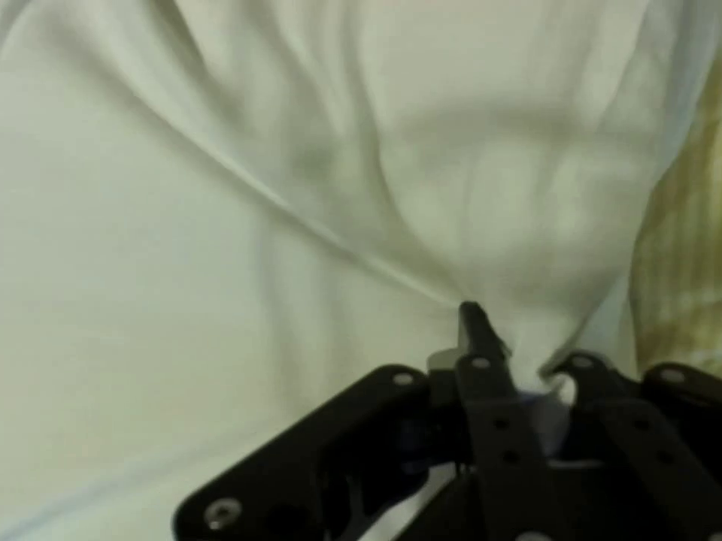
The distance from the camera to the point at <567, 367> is 12 centimetres.
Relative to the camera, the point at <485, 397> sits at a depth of 11 centimetres.
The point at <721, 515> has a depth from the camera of 7 centimetres.
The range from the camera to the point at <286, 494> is 9 centimetres.
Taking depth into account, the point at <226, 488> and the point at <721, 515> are 7 centimetres apart.
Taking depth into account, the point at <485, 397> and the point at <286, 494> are 4 centimetres apart.
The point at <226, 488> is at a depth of 9 centimetres.
